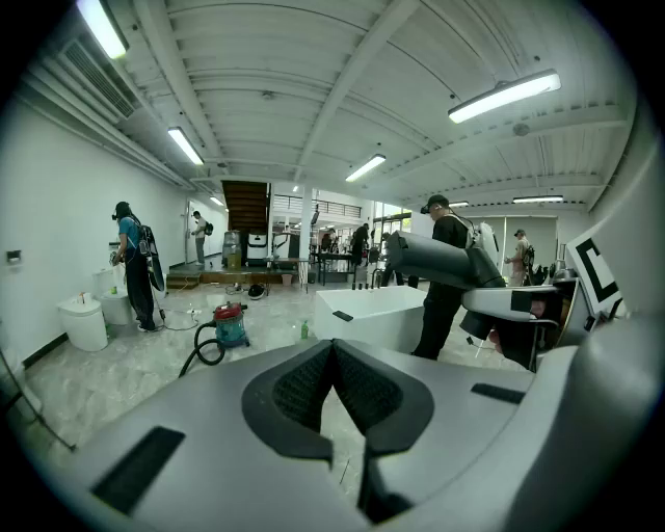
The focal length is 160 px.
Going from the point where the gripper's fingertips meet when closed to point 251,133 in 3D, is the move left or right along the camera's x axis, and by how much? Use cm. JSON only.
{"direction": "left", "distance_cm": 126.4}

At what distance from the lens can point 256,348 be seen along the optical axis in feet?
4.768

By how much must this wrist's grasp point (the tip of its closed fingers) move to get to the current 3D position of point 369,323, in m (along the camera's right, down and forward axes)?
(0.311, 0.452, 1.149)

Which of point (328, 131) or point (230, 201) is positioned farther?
point (230, 201)

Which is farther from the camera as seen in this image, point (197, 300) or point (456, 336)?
point (197, 300)

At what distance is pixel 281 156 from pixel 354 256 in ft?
10.234

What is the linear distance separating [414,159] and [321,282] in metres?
3.648

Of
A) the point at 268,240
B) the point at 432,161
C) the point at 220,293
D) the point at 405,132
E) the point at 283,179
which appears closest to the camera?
the point at 405,132

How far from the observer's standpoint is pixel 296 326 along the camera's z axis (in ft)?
6.584

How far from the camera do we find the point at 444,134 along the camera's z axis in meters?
1.605

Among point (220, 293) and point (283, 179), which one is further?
point (283, 179)

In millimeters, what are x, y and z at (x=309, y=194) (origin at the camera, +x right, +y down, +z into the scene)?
(-587, -1814, 3914)

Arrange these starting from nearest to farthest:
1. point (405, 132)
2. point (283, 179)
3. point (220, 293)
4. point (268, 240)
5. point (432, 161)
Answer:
point (405, 132), point (432, 161), point (220, 293), point (283, 179), point (268, 240)

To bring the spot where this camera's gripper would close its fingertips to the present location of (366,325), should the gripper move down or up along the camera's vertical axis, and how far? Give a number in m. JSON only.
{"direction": "down", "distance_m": 0.466}

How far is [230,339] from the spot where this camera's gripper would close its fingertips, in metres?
1.797

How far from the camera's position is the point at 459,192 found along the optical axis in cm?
336.7

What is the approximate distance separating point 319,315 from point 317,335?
0.291 meters

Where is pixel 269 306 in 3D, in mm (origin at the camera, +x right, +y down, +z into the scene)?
(-1063, 727, 2554)

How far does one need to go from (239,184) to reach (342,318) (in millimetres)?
4314

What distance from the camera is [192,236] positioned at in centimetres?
390.3

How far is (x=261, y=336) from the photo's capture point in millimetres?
1685

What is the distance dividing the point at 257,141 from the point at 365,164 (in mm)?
1914

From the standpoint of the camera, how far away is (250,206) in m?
4.178

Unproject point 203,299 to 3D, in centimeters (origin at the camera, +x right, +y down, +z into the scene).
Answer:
(-231.9, 65.2, 234.9)

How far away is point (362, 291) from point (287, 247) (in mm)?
2962

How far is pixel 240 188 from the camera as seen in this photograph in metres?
3.666

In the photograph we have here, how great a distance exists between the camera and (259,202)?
13.641ft
